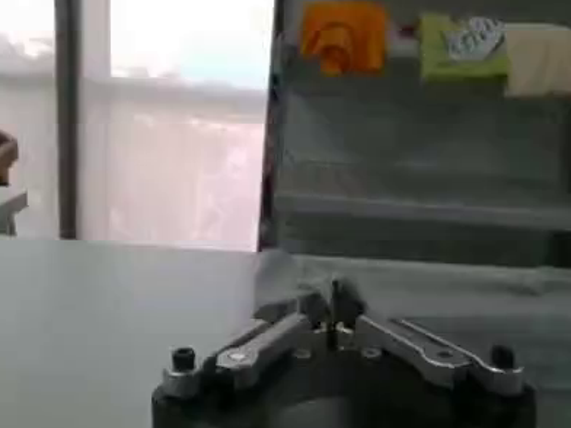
What's the fabric @ (344,28)'s width? approximately 17.7 cm
What's the camera depth reading for the fabric @ (344,28)? approximately 100.4 cm
